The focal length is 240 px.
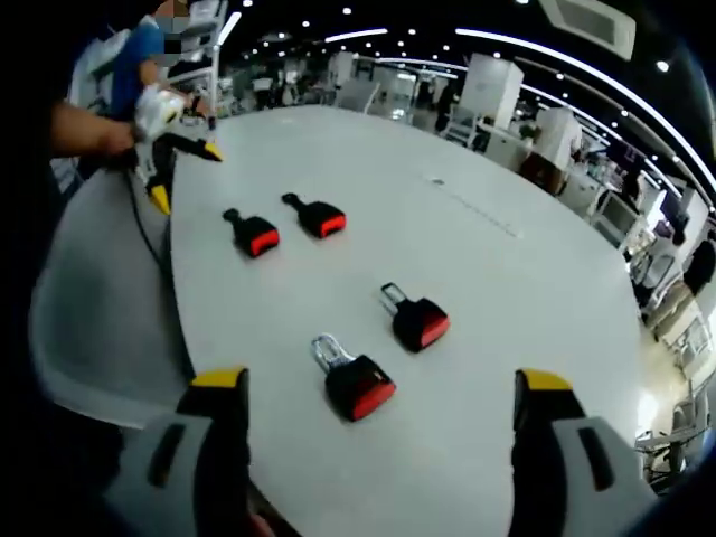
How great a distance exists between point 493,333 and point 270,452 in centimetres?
29.4

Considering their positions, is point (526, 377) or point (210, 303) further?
point (210, 303)

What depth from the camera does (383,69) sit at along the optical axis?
11.074 feet

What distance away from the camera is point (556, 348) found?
26.5 centimetres

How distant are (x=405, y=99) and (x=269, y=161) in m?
4.563

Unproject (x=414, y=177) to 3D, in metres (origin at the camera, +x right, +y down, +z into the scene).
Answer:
(0.132, -0.261, 0.612)

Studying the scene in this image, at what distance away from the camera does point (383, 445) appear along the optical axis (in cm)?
17.2

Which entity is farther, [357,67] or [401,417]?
[357,67]

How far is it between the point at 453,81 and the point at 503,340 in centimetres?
513.1

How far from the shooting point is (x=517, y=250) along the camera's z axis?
43.5 centimetres

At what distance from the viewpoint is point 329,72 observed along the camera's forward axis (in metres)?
3.544

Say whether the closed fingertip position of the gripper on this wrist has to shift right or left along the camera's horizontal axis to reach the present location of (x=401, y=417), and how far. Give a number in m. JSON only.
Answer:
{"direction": "right", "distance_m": 0.029}

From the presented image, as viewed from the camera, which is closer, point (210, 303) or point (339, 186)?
point (210, 303)

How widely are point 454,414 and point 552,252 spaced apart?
50.8 centimetres

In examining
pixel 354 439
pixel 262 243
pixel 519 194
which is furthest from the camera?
pixel 519 194

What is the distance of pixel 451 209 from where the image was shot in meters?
0.502

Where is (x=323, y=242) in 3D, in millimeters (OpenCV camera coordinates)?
(-66, -44, 355)

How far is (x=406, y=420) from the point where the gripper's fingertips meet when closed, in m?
0.110

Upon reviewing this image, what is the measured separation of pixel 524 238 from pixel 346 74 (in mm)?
5205

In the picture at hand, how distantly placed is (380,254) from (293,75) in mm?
4954

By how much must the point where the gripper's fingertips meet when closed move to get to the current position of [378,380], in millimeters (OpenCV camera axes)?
(6, 34, 66)

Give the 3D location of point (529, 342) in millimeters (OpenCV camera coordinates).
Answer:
(233, 103, 270)

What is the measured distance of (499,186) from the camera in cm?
73.5

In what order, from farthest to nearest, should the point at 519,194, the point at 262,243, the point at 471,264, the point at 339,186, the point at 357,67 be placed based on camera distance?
1. the point at 357,67
2. the point at 519,194
3. the point at 339,186
4. the point at 471,264
5. the point at 262,243

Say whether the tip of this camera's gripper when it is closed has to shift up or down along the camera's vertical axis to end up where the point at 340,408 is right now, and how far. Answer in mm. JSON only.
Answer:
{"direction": "down", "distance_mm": 64}

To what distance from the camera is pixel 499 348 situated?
260mm

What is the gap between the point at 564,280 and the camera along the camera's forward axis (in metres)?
0.396
